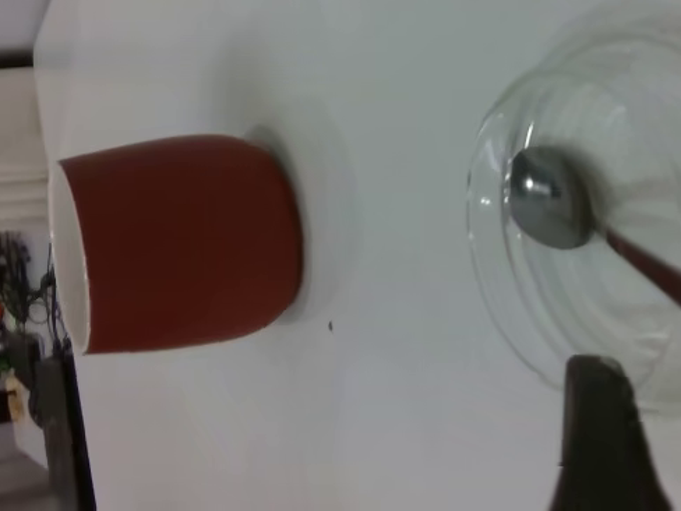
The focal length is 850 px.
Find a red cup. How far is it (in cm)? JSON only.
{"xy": [177, 232], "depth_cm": 33.3}
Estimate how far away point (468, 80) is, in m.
0.25
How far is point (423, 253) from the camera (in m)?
0.28
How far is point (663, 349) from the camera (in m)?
0.20
